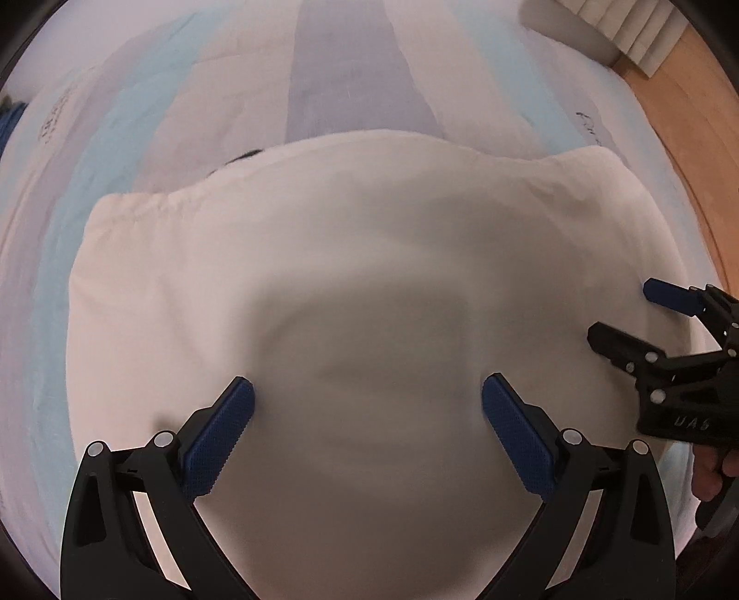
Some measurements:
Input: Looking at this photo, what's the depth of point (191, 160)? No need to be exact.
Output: 7 inches from the camera.
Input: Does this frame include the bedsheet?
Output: yes
